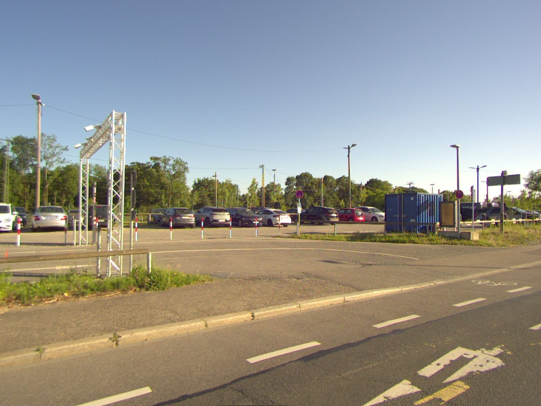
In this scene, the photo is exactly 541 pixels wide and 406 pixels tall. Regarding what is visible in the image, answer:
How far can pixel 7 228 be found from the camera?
56.7 ft

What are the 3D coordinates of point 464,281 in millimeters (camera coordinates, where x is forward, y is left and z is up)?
(8123, -4596, -1793)

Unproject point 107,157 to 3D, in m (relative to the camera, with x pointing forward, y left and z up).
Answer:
(7.13, 3.56, 0.96)

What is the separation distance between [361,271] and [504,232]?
14.4 m

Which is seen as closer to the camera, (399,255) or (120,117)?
(120,117)

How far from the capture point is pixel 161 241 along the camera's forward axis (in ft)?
45.2

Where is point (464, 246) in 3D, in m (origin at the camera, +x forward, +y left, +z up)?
(14.62, -8.28, -1.80)

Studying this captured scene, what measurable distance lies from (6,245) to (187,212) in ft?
39.8

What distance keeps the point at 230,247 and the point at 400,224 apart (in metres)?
11.7

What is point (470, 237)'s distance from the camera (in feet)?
54.1

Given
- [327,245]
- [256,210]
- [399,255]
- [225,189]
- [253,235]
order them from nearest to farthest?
[399,255] → [327,245] → [253,235] → [225,189] → [256,210]

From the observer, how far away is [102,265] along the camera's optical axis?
8249 mm

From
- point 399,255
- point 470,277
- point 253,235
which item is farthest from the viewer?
point 253,235

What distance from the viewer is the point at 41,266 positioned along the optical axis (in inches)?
307

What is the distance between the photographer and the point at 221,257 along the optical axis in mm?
10103

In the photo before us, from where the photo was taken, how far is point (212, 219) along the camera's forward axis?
79.1ft

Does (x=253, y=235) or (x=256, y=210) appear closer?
(x=253, y=235)

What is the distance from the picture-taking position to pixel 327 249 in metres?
12.7

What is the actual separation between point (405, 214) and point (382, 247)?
6.80m

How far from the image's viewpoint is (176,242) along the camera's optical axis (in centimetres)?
1371

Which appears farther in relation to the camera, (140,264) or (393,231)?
(393,231)

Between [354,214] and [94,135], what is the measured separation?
2737 cm

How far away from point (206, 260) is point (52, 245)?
6455 mm
